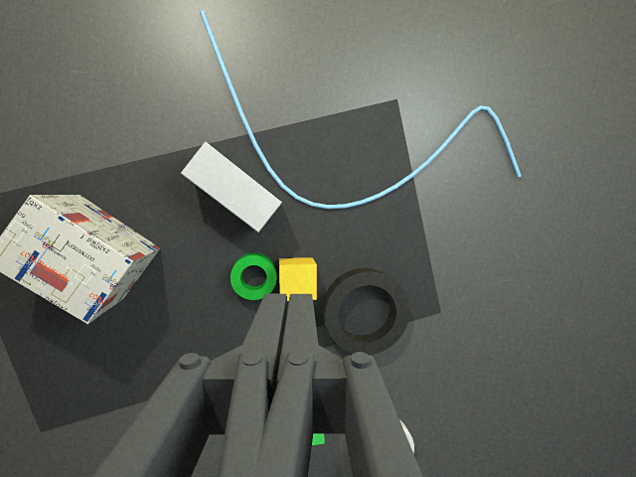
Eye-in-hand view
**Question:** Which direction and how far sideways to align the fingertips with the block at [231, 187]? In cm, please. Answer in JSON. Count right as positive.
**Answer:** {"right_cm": -8.0}

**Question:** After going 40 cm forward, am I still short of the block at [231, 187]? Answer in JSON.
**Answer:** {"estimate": false}

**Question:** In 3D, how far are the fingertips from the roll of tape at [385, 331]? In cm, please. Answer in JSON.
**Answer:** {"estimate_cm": 36.9}

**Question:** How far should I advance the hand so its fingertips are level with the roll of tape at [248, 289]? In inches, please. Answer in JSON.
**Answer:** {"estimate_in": 11.2}

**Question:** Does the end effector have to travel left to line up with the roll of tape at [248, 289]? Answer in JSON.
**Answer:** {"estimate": true}

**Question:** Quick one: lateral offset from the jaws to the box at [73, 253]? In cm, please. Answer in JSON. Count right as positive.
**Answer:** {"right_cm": -22.3}

